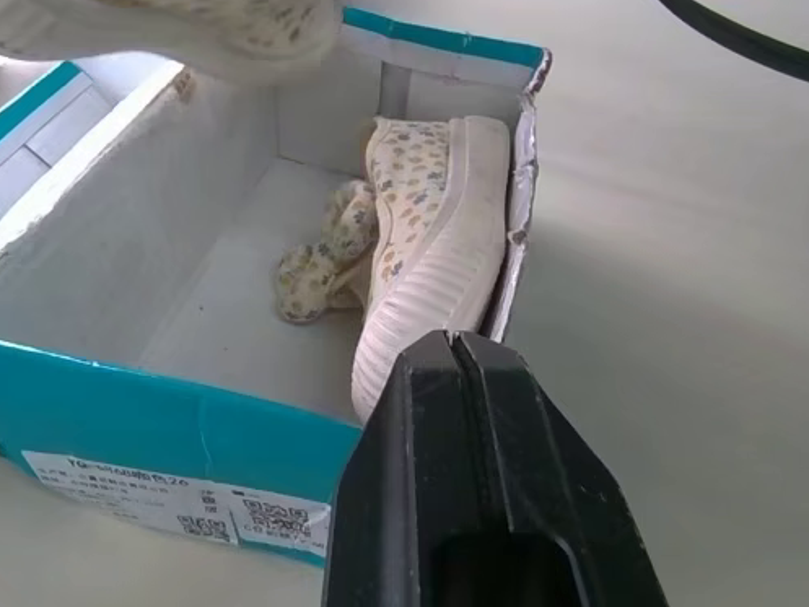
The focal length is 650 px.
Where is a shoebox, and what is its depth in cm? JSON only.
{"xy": [122, 393], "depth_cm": 14.8}
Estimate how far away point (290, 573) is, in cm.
19.8
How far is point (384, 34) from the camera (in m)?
0.282
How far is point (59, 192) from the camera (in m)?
0.182
